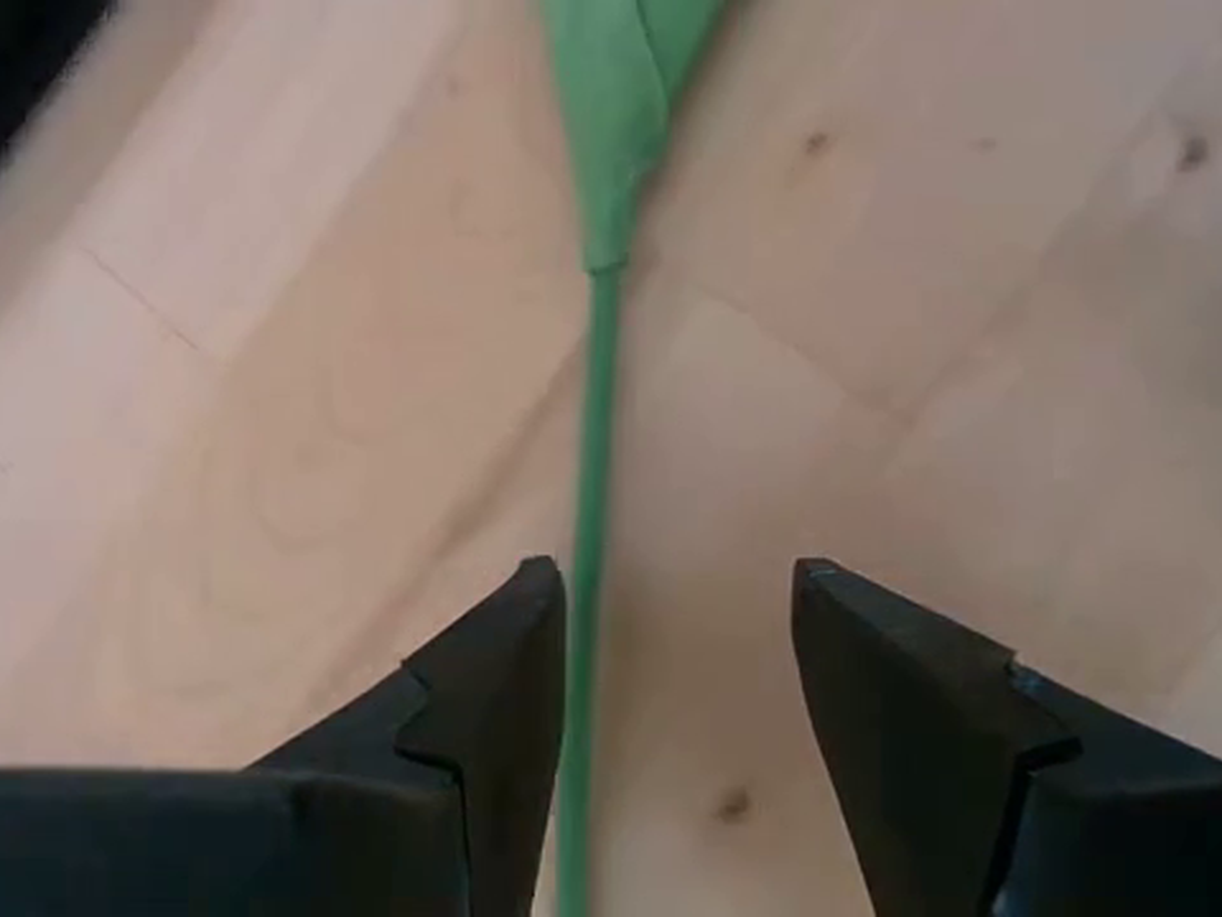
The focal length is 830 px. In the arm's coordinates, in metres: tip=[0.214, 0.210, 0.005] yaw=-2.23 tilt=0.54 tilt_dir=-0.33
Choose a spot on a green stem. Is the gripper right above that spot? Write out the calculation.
Green stem: pixel (596, 434)
Spot straight below the gripper: (687, 609)
Gap right in the image ≈ -0.012 m
Gap up in the image ≈ 0.026 m
Image right, in the arm's axes = (cos(yaw), sin(yaw)) = (cos(-2.23), sin(-2.23)) = (-0.612, -0.790)
Image up, in the arm's axes = (-sin(yaw), cos(yaw)) = (0.790, -0.612)
Move = gap right × image right + gap up × image up = -0.012 × (-0.612, -0.790) + 0.026 × (0.790, -0.612) = (0.028, -0.006) m
New position = tip + move = (0.214, 0.210) + (0.028, -0.006) = (0.242, 0.204) m
Length of the move = √(0.028² + (-0.006)²) = 0.029 m
Lined up (within 0.02 m)? 0.029 ≥ 0.02, so no
